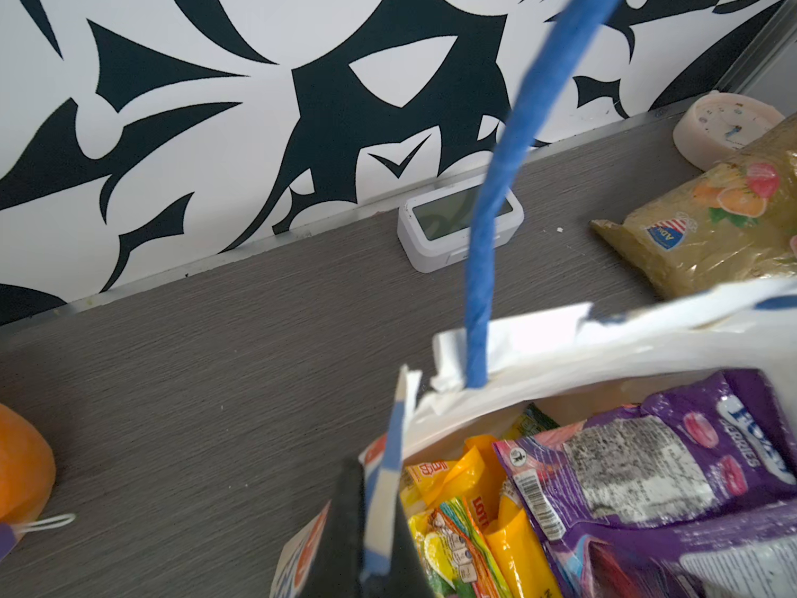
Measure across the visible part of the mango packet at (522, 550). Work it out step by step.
Real span ≈ 2.7 cm
Endpoints: (496, 562), (539, 543)
Span in the image = √((539 − 496)² + (562 − 543)²) = 47 px
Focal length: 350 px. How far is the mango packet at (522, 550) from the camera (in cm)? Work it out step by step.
Depth = focal length × real span / span in the image = 350 × 2.7 / 47 = 20.1 cm
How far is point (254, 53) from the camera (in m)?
0.31
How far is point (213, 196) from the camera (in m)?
0.41
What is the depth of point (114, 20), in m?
0.26
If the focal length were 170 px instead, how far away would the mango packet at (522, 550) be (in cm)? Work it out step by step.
Depth = focal length × real span / span in the image = 170 × 2.7 / 47 = 9.8 cm
